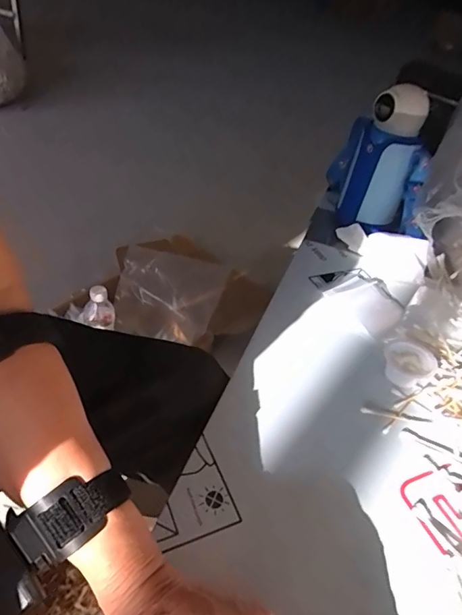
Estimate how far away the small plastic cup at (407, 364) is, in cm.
47.8
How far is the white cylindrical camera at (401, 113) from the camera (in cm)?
63.7
